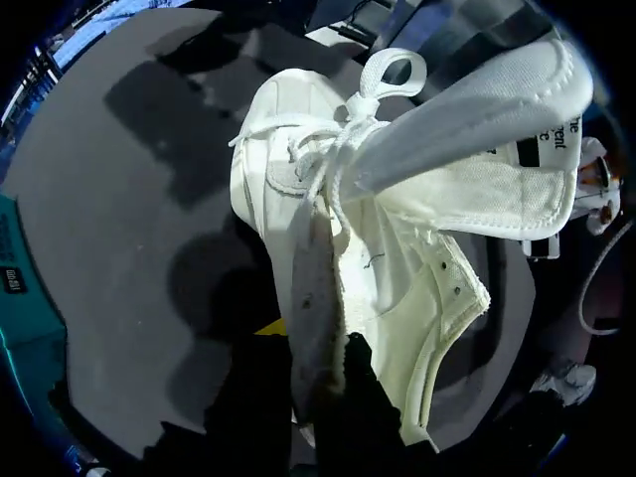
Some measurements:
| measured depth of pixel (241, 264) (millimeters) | 193 |
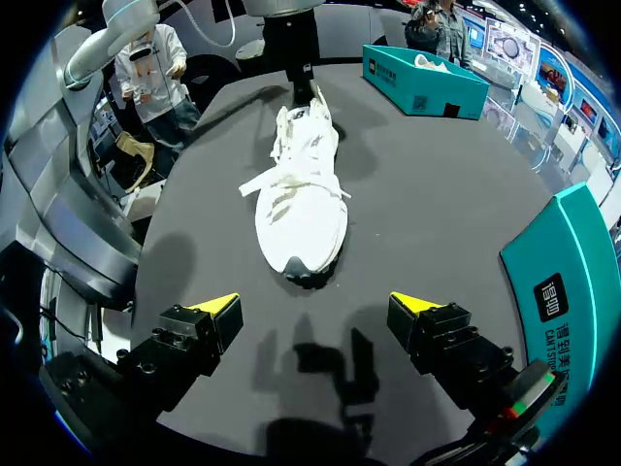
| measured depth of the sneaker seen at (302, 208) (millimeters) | 208 |
